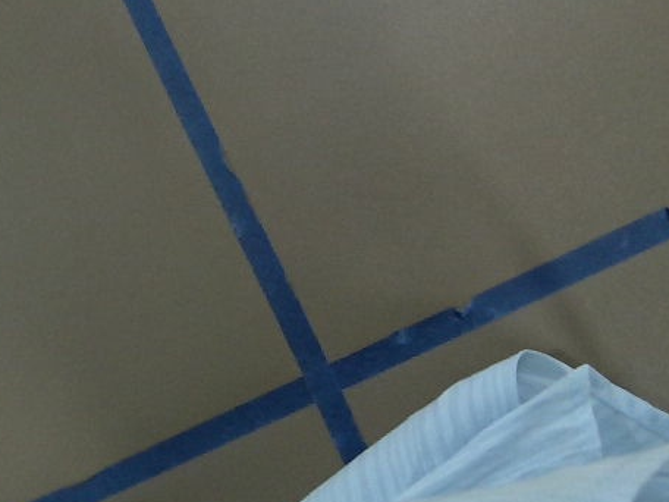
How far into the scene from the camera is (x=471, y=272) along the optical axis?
0.741 ft

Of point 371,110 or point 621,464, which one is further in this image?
point 371,110

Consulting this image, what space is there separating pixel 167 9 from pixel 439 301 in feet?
0.469

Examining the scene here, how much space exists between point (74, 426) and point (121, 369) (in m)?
0.027

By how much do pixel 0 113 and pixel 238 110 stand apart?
9.3 centimetres

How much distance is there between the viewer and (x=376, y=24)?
23.3 cm

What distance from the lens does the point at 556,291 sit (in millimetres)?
222

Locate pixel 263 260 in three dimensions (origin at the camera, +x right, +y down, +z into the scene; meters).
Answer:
(-0.025, 0.003, 0.237)

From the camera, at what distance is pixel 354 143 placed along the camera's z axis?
0.764ft

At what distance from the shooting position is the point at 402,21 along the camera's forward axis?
0.232 metres

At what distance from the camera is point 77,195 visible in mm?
245

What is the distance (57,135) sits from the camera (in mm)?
247

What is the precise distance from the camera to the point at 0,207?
0.818 ft

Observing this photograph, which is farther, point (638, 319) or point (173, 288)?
point (173, 288)

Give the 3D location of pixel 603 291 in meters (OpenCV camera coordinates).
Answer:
(0.086, 0.013, 0.220)

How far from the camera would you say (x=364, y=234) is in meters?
0.231

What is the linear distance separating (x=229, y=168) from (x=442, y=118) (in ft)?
0.249

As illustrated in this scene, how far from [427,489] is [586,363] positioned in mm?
65

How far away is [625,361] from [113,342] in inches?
6.77

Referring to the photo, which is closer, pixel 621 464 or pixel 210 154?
pixel 621 464

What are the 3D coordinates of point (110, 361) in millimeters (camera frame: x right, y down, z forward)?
(-80, 40, 242)
